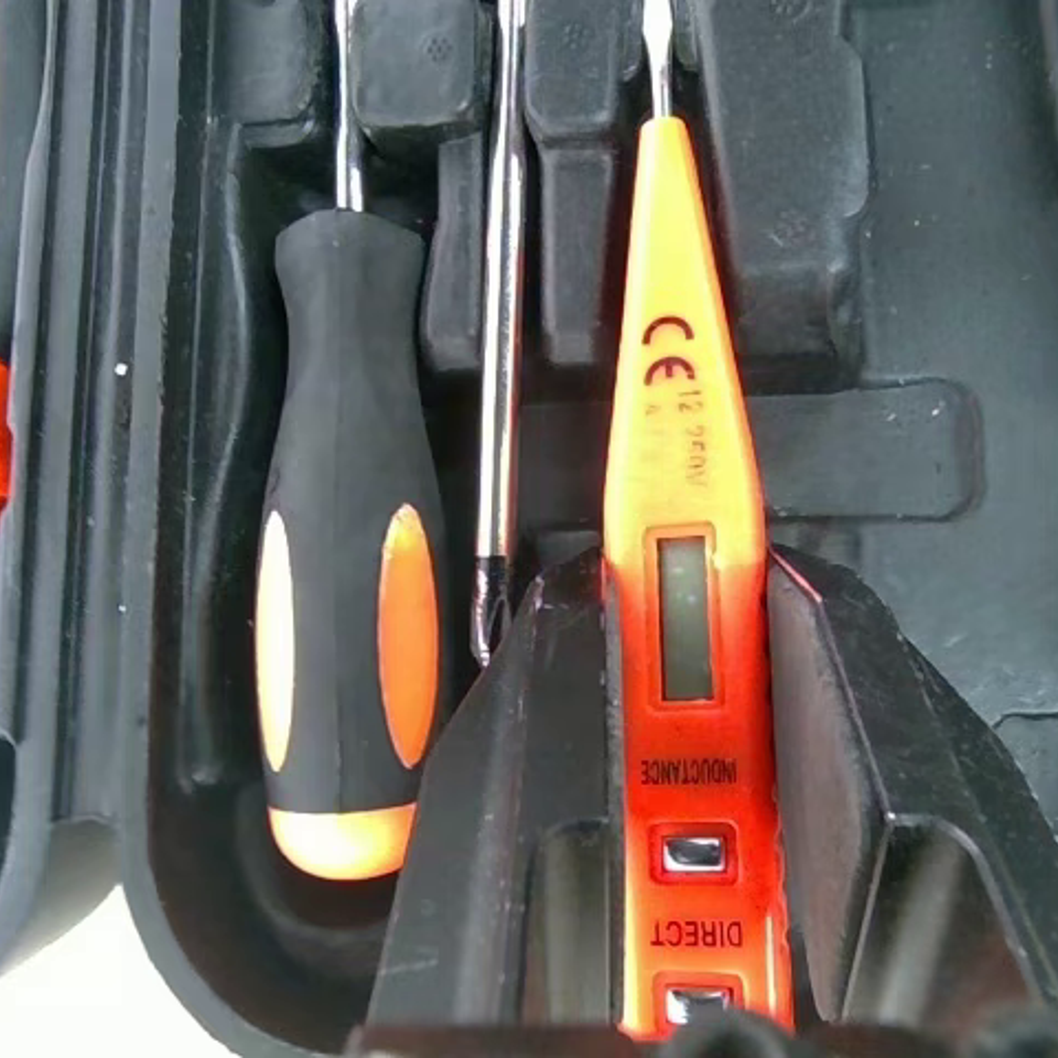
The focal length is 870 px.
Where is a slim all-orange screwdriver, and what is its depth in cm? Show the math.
Pixel: (682, 552)
Edges: (605, 520), (762, 514)
Apparent size = √((762 - 605)² + (520 - 514)²) = 157 px
Physical size ≈ 1.6 cm
Depth = focal length × physical size / apparent size = 870 × 1.6 / 157 = 8.9 cm
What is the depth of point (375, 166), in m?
0.114
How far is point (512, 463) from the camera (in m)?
0.109
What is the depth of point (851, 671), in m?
0.071
